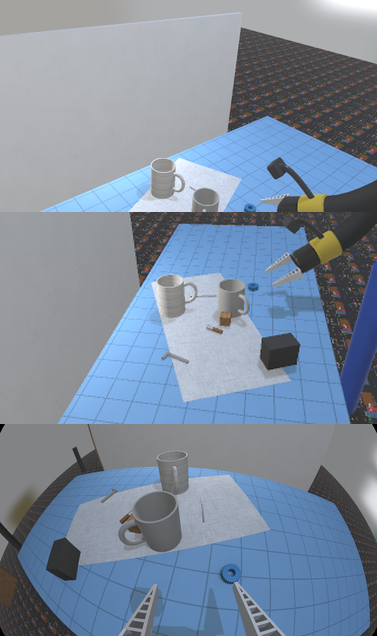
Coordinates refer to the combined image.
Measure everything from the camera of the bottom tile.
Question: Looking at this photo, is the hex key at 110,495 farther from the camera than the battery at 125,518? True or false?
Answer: true

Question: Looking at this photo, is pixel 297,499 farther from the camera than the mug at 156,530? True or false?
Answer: true

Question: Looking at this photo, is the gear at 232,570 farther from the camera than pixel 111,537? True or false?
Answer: false

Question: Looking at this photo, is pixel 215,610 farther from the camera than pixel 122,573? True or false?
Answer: false

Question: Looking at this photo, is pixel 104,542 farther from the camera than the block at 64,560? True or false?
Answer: true

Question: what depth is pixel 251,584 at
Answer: 18.5 cm

